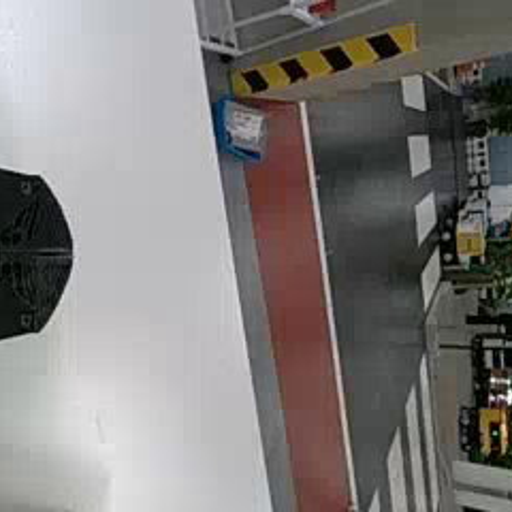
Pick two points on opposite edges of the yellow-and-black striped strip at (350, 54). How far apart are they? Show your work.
True size ~ 78.4 cm
Endpoints: (232, 85), (414, 38)
Apparent size = sqrt((414 - 232)**2 + (85 - 38)**2) = 188 px
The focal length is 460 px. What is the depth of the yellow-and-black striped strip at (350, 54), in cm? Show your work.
Depth = focal length * true size / apparent size = 460 * 78.4 / 188 = 191.8 cm
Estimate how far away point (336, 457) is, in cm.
310.9
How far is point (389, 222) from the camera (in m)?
4.869
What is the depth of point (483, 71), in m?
11.425
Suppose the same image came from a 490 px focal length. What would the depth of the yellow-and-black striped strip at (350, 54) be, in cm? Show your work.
Depth = focal length * true size / apparent size = 490 * 78.4 / 188 = 204.3 cm
